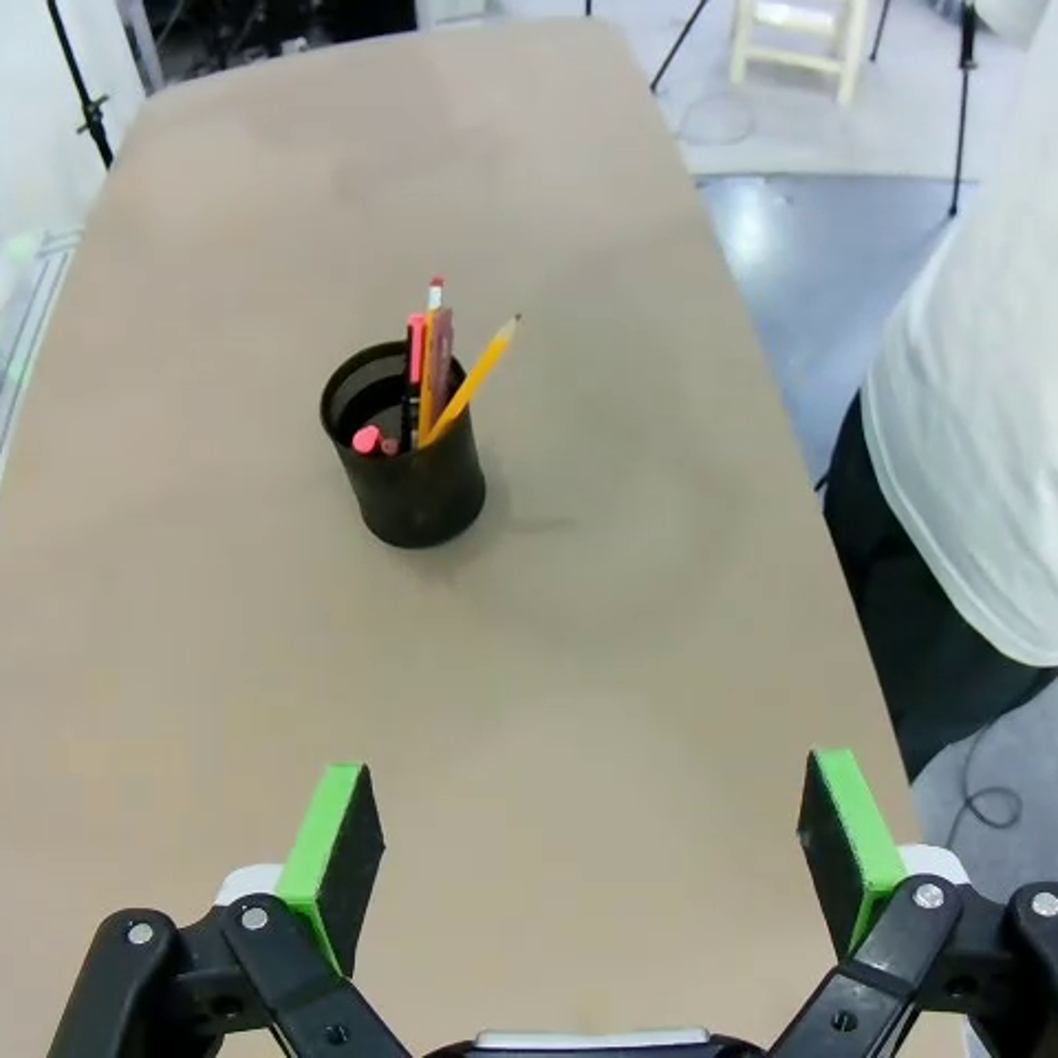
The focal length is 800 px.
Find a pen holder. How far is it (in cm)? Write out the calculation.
Pixel: (424, 494)
Endpoints: (366, 349), (446, 540)
Apparent span = sqrt((446 - 366)**2 + (540 - 349)**2) = 207 px
Real span ~ 12.4 cm
Depth = focal length * real span / apparent span = 800 * 12.4 / 207 = 47.9 cm
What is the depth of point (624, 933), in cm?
38.2
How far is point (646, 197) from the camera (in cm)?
65.5
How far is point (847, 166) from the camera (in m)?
2.20
